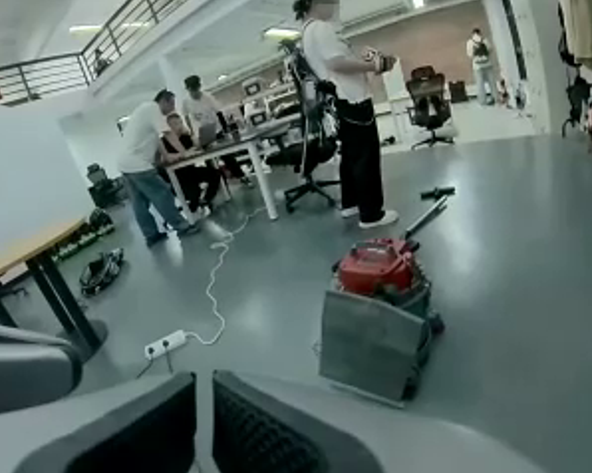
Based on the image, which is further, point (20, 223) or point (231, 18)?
point (231, 18)

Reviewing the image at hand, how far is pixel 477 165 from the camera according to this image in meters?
2.71

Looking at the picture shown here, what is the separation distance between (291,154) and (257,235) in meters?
0.77

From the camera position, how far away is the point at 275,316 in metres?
1.54

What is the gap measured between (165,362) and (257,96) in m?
3.92

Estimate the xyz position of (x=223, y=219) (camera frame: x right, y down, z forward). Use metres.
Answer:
(-0.768, -0.183, 3.173)

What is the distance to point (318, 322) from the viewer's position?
143.2 centimetres

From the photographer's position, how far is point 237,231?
273.1 centimetres

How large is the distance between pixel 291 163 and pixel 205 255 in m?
1.11

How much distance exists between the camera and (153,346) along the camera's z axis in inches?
55.50

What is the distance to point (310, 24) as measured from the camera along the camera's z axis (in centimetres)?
172.1

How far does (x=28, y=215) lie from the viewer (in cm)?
298.9

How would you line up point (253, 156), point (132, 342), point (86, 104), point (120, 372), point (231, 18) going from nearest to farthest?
point (120, 372) → point (132, 342) → point (253, 156) → point (231, 18) → point (86, 104)

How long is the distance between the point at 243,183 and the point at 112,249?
2.13 meters

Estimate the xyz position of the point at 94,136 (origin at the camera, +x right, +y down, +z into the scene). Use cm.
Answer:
(-449.7, -236.5, 560.4)

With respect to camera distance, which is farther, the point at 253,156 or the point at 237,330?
the point at 253,156

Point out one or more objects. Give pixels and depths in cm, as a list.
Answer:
- dust bag (370, 342): 86.9 cm
- vacuum cleaner (378, 267): 93.7 cm

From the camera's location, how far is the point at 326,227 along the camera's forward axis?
234.6cm
